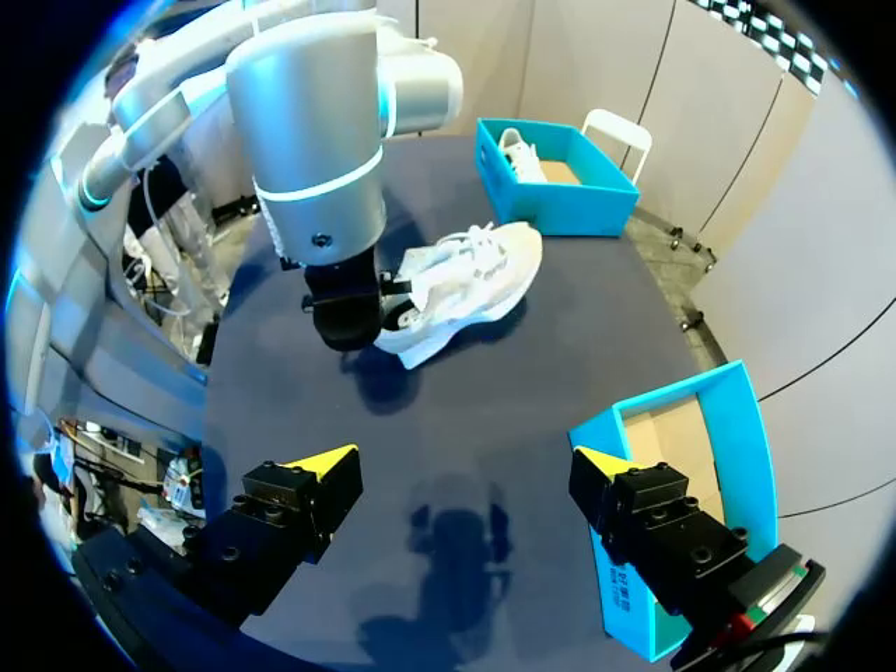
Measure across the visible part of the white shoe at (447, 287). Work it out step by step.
Physical size ≈ 23.9 cm
Endpoints: (398, 316), (539, 235)
Apparent size = √((539 - 398)² + (316 - 235)²) = 163 px
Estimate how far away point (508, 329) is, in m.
0.492
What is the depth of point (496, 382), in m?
0.449
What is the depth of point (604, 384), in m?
0.454
